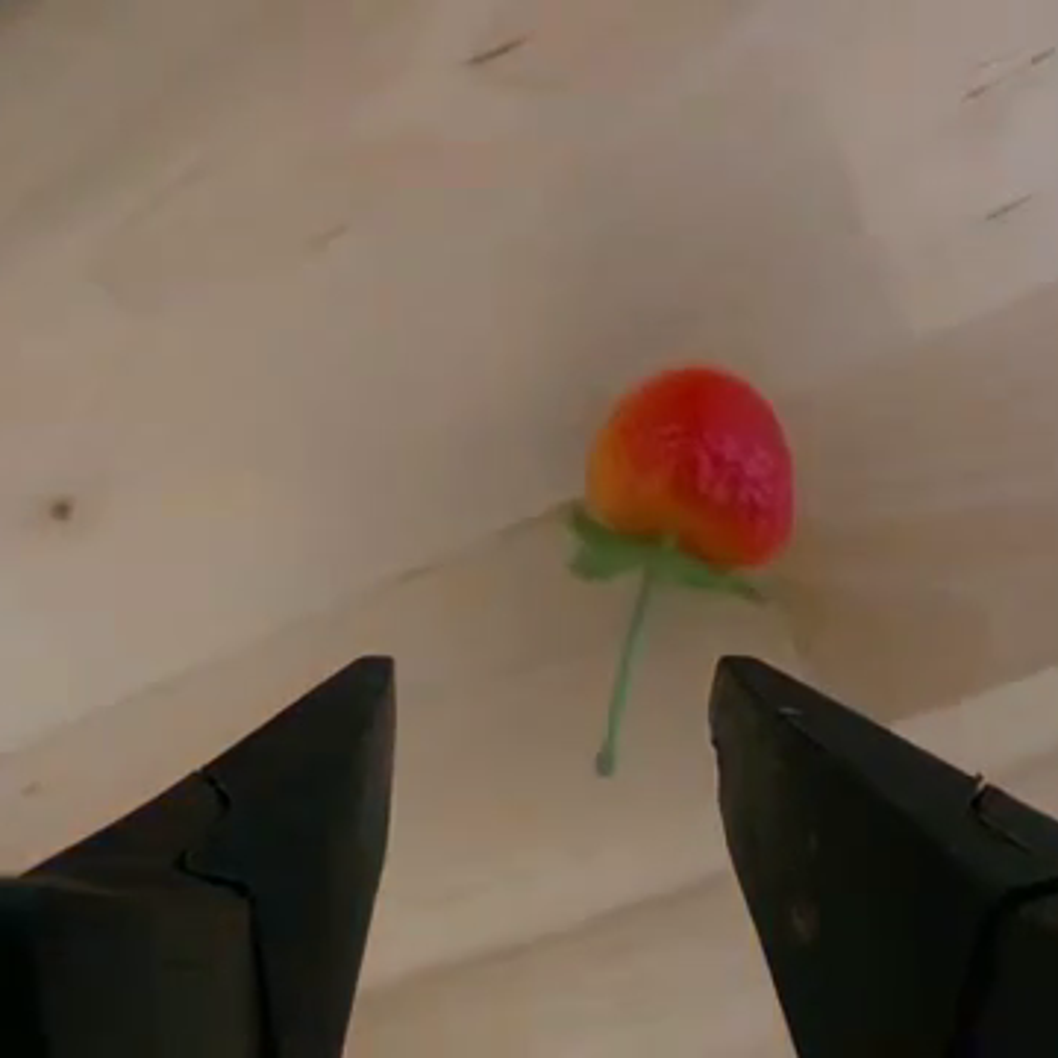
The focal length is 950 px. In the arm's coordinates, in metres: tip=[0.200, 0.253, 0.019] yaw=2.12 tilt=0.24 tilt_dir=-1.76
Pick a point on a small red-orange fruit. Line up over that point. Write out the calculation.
Small red-orange fruit: pixel (692, 465)
Where the gripper would land: (560, 629)
Gap right in the image ≈ 0.017 m
Gap up in the image ≈ 0.025 m
Image right, in the arm's axes = (cos(yaw), sin(yaw)) = (cos(2.12), sin(2.12)) = (-0.522, 0.853)
Image up, in the arm's axes = (-sin(yaw), cos(yaw)) = (-0.853, -0.522)
Move = gap right × image right + gap up × image up = 0.017 × (-0.522, 0.853) + 0.025 × (-0.853, -0.522) = (-0.030, 0.001) m
Goal = tip + move = (0.200, 0.253) + (-0.030, 0.001) = (0.170, 0.254) m
Length of the move = √((-0.030)² + 0.001²) = 0.030 m
Lined up before moving (within 0.02 m)? 0.030 ≥ 0.02, so no
